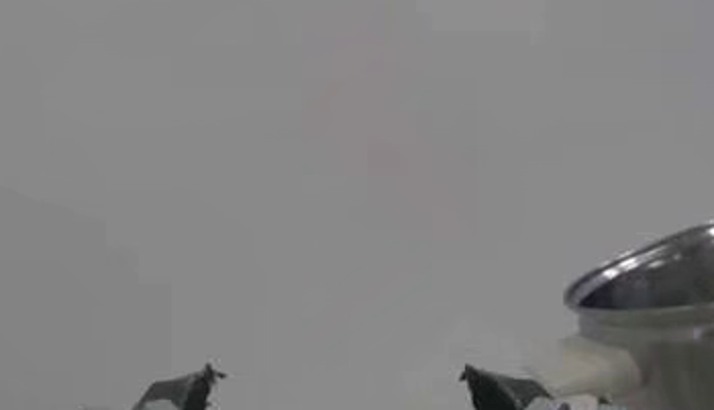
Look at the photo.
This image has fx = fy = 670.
* **deeper object, point 564,247 vs point 700,370:** Point 564,247
* **point 615,174 camera range:** 28 inches
* **depth reading for point 441,56:** 28 inches
* **distance camera to point 137,184:** 27 inches
* **point 531,237 distance from lens:** 29 inches
* **measured distance point 441,56 to point 137,184:** 14 inches
